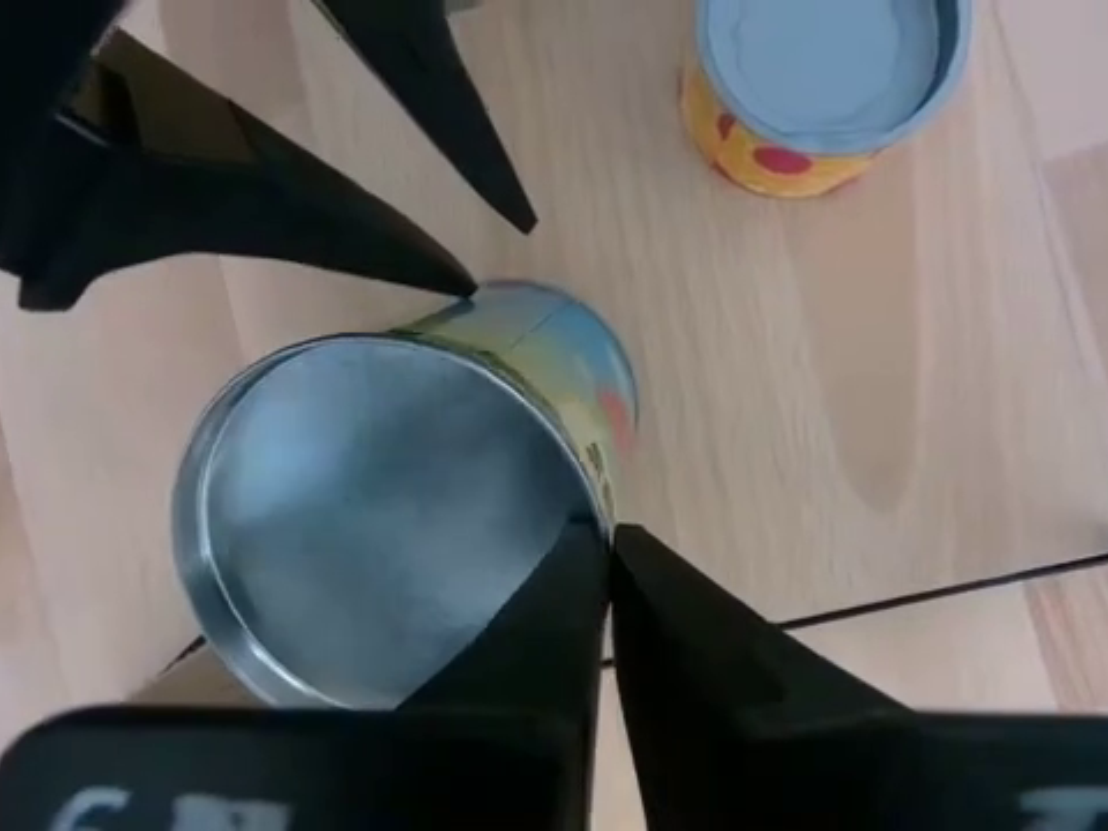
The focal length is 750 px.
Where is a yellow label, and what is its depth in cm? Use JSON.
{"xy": [767, 165], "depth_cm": 19.1}
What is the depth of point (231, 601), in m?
0.12
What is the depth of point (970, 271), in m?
0.21
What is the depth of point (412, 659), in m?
0.12
